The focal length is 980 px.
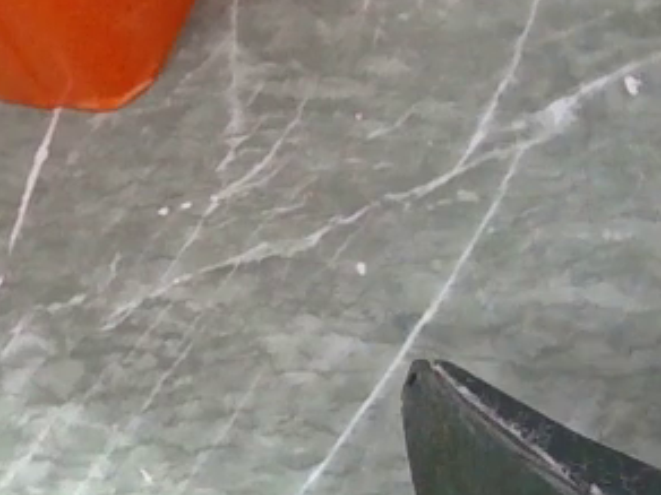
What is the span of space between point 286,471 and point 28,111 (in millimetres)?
223

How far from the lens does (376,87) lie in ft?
1.503

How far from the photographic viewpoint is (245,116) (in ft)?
1.508

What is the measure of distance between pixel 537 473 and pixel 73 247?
0.365 m

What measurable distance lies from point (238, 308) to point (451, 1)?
0.587 ft

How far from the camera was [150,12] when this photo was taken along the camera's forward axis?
1.474 feet

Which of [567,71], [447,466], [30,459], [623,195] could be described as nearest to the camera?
[447,466]

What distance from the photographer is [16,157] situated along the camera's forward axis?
463 millimetres

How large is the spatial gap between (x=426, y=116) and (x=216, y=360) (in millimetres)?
144

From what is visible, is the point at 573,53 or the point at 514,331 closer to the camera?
the point at 514,331

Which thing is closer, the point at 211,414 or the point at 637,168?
the point at 211,414

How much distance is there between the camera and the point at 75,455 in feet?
1.296

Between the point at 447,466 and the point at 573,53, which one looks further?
the point at 573,53

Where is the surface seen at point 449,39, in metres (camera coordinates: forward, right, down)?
(0.466, 0.052, -0.095)

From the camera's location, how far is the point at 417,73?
459 millimetres

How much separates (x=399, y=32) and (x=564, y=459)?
0.386 m

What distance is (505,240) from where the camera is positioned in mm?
419

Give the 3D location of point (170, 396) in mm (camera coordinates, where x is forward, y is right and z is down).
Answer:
(403, -67, 62)

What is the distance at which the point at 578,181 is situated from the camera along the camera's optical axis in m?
0.428

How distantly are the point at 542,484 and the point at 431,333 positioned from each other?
0.306 metres

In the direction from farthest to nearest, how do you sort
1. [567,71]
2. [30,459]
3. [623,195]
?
[567,71] → [623,195] → [30,459]

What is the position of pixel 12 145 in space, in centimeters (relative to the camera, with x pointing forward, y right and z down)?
(46.6, -15.7, -5.0)

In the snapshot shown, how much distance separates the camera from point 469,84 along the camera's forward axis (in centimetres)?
45.4
